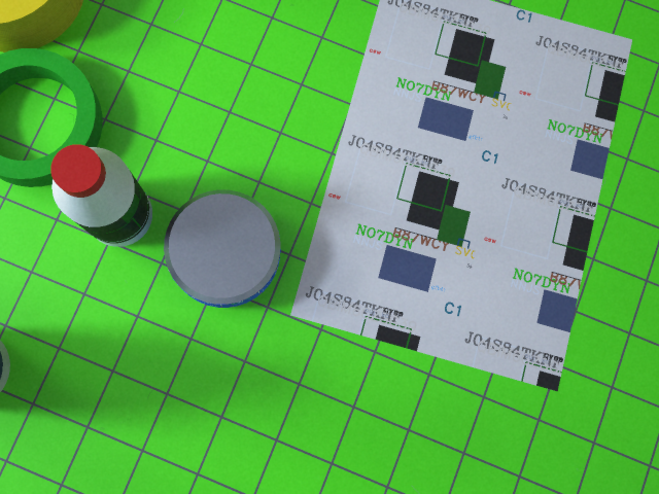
Distance of the bottle at column 100, row 195 from the lens?
Answer: about 444 millimeters
How far away does the surface at column 410, row 255 sit from the point where this was shot?
Answer: about 564 millimeters
Is the surface at column 131, row 188 more in the foreground than the surface at column 31, row 216? Return a boolean.
Answer: true
What's the depth to the surface at column 452, row 459?
Answer: about 540 millimeters
does the surface at column 501, row 87 exceed 300 millimeters in distance from the camera
Return a boolean.
Answer: true
Estimate how far the surface at column 481, row 11 lies from the bottle at column 100, row 195 in the physical scene.
Answer: about 353 millimeters
